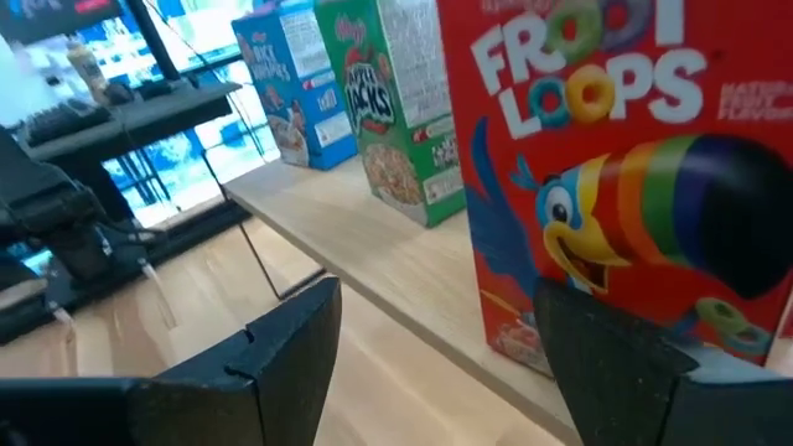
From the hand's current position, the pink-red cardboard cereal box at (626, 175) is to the right.
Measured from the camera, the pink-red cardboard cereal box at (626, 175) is 8.0 cm away.
